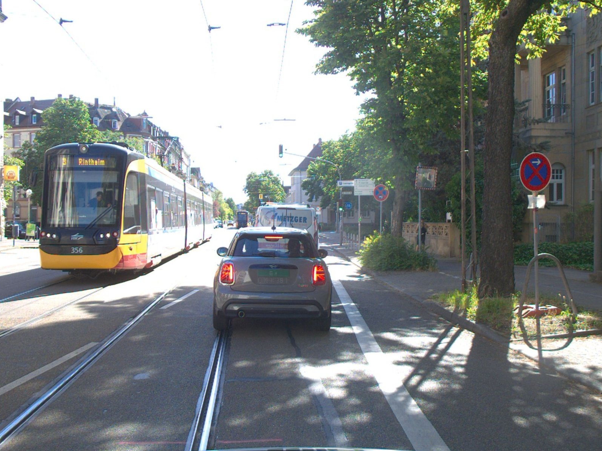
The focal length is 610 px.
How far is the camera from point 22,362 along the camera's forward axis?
656cm

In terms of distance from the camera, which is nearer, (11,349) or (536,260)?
(11,349)

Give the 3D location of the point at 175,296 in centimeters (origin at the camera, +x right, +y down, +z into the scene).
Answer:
(-259, 140, 1250)

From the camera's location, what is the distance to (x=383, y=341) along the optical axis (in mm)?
8139

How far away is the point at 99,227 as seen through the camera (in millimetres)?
15177

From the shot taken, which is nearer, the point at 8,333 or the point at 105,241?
the point at 8,333

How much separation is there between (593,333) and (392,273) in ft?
35.0

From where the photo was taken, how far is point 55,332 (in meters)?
8.26

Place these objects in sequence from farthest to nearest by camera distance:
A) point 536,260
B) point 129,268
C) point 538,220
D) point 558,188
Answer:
1. point 558,188
2. point 538,220
3. point 536,260
4. point 129,268

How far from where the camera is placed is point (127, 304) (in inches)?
440

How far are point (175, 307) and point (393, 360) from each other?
509cm

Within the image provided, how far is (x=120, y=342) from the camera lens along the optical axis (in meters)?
7.77

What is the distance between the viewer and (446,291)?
46.5 feet

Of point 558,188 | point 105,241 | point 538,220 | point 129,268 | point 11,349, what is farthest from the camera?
point 558,188

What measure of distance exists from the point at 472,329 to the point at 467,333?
2.02 feet

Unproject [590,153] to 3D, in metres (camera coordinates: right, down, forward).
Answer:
(12.49, -2.94, 26.57)

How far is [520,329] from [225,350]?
4.37 metres

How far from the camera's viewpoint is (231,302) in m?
8.24

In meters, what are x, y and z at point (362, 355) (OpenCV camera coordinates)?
(0.72, 1.46, 7.21)

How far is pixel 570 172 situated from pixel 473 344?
22.0 metres

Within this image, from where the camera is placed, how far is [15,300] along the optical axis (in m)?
11.8

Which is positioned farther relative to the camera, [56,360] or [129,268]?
[129,268]

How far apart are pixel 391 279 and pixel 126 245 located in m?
7.53
